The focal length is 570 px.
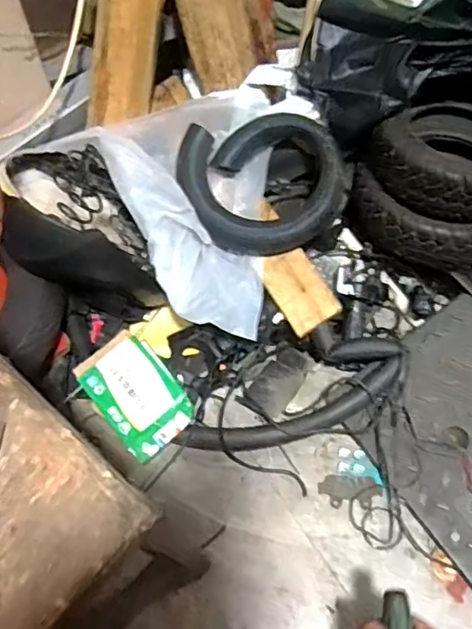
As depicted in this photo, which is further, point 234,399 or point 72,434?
point 234,399

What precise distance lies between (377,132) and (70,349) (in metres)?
0.518

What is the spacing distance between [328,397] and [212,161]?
0.370 metres

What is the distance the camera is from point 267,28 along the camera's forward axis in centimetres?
83.1

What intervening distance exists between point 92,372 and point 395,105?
533mm

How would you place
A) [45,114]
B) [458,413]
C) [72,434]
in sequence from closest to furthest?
[72,434] < [458,413] < [45,114]

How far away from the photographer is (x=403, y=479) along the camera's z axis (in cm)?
74.1

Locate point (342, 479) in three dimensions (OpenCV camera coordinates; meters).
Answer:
(0.143, 0.220, 0.761)

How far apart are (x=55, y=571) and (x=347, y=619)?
0.448 meters

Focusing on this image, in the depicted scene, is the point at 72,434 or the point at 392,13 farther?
the point at 392,13

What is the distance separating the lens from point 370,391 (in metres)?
0.773

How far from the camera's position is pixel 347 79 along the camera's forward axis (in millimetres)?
775

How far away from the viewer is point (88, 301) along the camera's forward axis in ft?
2.753

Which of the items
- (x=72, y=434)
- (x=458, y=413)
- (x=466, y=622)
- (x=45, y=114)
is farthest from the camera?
(x=45, y=114)

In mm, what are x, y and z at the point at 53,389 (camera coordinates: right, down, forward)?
(-249, 102, 787)

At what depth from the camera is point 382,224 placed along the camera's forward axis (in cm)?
81.2

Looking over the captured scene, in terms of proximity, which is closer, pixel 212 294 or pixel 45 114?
pixel 212 294

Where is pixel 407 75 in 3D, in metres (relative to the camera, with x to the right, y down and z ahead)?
(0.223, -0.311, 0.729)

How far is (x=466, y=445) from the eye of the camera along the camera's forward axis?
0.739m

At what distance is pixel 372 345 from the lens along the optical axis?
0.774 metres

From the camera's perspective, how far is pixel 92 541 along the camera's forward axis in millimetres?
370

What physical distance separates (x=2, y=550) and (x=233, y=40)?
70.0cm

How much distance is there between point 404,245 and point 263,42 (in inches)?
14.08
